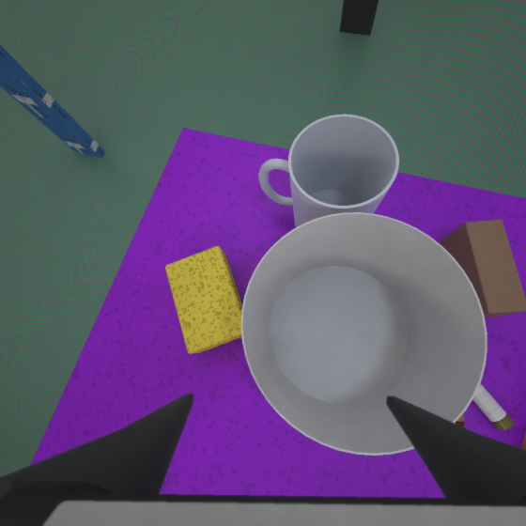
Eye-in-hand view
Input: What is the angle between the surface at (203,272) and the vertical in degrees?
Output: 90°
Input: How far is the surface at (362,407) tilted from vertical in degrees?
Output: 4°
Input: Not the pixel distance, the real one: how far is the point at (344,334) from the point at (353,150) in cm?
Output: 20.2 cm
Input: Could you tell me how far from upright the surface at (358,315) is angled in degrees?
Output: 90°
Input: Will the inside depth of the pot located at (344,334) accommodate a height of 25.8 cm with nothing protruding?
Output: nope
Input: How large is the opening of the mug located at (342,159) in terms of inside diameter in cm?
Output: 9.0 cm
